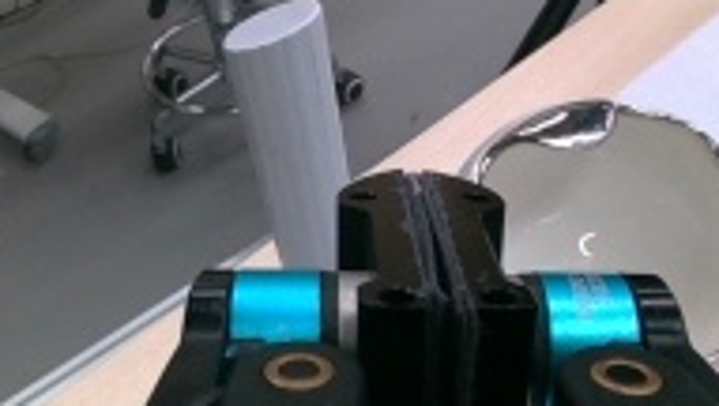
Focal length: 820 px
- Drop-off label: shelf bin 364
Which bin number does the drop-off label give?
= Bin 364
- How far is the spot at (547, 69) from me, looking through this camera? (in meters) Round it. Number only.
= 0.6
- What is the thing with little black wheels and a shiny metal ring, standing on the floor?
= A wheeled chair or stool
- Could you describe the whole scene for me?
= A black gripper with bright blue bands is closed in front of a light wooden table. A grey-white cylinder stands to its left and a shiny-rimmed, pale object lies to its right. Beyond the table is a grey floor with the base of a wheeled seat.
